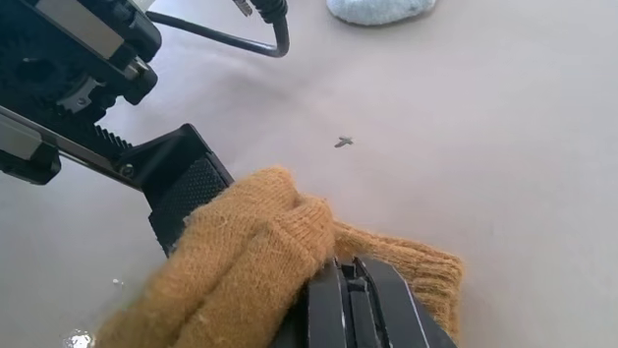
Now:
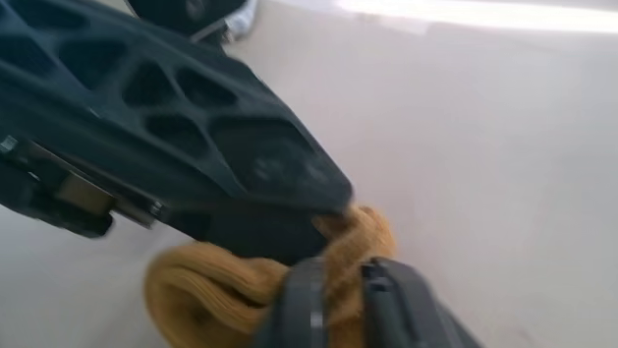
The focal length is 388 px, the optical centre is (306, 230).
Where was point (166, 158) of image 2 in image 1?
moved
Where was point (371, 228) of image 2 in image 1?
moved
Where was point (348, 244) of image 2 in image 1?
moved
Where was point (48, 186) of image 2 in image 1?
moved
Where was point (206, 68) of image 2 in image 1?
moved
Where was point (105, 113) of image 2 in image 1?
moved
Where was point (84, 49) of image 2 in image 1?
moved
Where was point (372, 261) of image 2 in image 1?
on the gripper
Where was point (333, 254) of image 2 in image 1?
moved
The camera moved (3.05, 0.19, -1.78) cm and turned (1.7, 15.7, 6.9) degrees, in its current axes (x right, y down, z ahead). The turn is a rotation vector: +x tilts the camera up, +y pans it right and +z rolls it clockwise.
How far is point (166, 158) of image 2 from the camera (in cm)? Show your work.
Match in image 1: it moved, so can't triangulate
Depth by eye ≈ 6.9 cm
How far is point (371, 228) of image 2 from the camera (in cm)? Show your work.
Match in image 1: it moved, so can't triangulate
Depth by eye ≈ 10.2 cm
